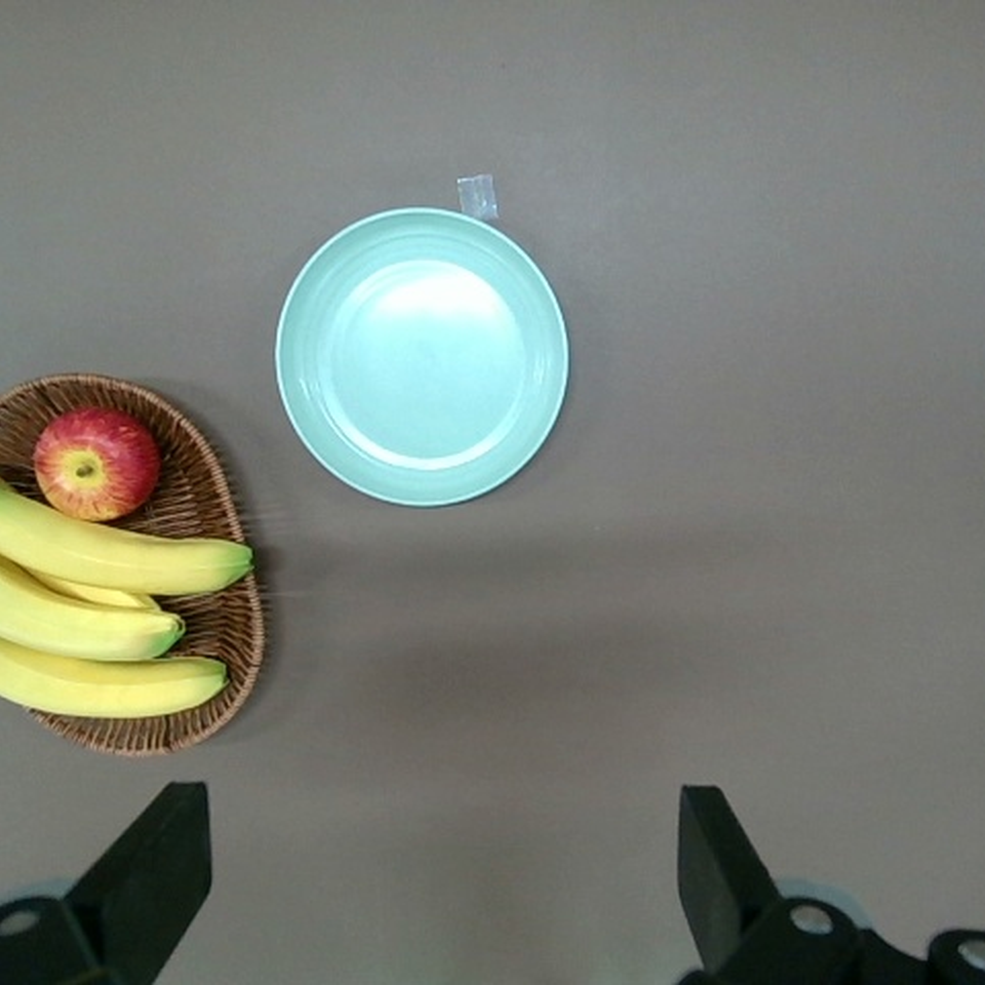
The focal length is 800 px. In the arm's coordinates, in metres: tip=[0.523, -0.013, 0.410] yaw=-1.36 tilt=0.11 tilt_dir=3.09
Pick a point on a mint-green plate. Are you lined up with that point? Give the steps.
Mint-green plate: at (419, 339)
Spot straight below the gripper: (498, 479)
Gap right in the picture ~ -0.053 m
Gap up in the picture ~ 0.095 m
Picture right, in the arm's axes = (cos(yaw), sin(yaw)) = (cos(-1.36), sin(-1.36)) = (0.209, -0.978)
Picture up, in the arm's axes = (-sin(yaw), cos(yaw)) = (0.978, 0.209)
Move = gap right * picture right + gap up * picture up = -0.053 * (0.209, -0.978) + 0.095 * (0.978, 0.209) = (0.082, 0.072) m
New position = tip + move = (0.523, -0.013) + (0.082, 0.072) = (0.605, 0.059) m
Length of the move = sqrt(0.082**2 + 0.072**2) = 0.109 m
Lined up (within 0.02 m)? 0.109 >= 0.02, so no
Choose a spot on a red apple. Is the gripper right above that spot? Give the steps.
Red apple: at (95, 456)
Spot straight below the gripper: (498, 479)
Gap right in the picture ~ -0.256 m
Gap up in the picture ~ 0.025 m
Picture right, in the arm's axes = (cos(yaw), sin(yaw)) = (cos(-1.36), sin(-1.36)) = (0.209, -0.978)
Picture up, in the arm's axes = (-sin(yaw), cos(yaw)) = (0.978, 0.209)
Move = gap right * picture right + gap up * picture up = -0.256 * (0.209, -0.978) + 0.025 * (0.978, 0.209) = (-0.029, 0.256) m
New position = tip + move = (0.523, -0.013) + (-0.029, 0.256) = (0.494, 0.243) m
Length of the move = sqrt((-0.029)**2 + 0.256**2) = 0.258 m
Lined up (within 0.02 m)? 0.258 >= 0.02, so no
